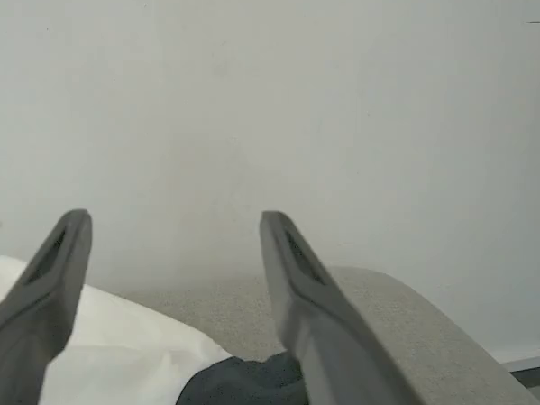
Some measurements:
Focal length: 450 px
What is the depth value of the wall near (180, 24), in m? 0.456 metres
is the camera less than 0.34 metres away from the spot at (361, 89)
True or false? false
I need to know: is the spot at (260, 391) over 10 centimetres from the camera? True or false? true
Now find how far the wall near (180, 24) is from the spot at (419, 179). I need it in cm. 35.8 centimetres
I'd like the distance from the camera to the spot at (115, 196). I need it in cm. 52.1 centimetres
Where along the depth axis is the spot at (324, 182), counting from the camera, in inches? 22.9 inches
